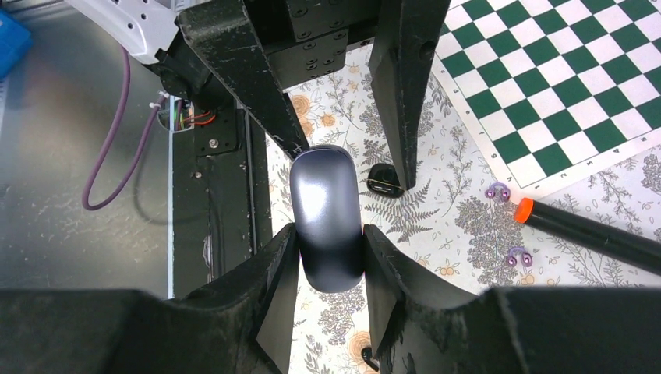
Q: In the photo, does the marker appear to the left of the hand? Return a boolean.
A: False
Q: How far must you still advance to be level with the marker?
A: 4.7 in
